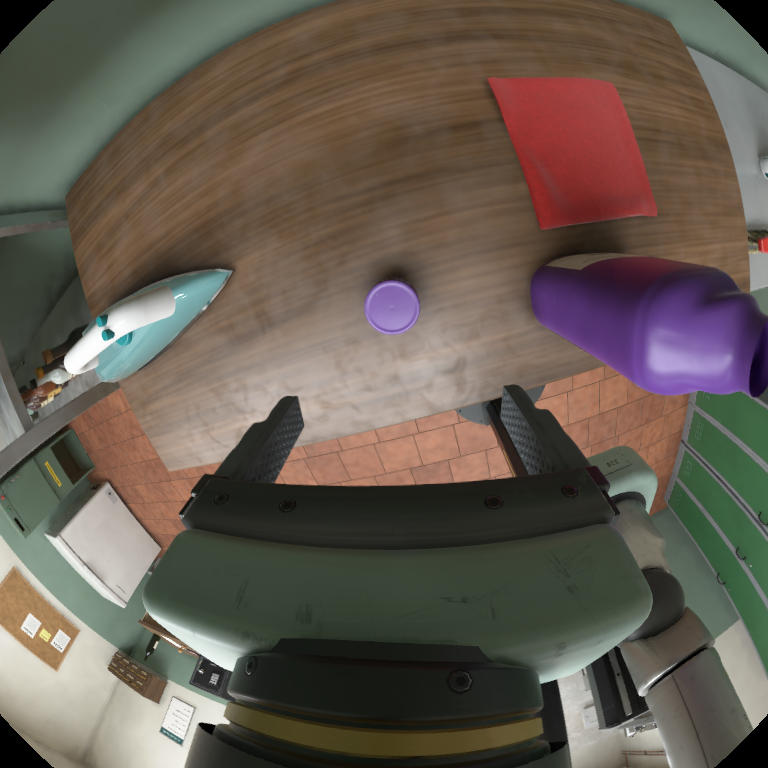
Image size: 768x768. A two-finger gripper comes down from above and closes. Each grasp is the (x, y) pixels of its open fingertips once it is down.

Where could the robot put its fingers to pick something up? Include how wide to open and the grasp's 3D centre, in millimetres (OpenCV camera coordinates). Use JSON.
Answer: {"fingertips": [[359, 293], [427, 312]], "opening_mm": 77, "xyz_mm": [11, -89, 325]}

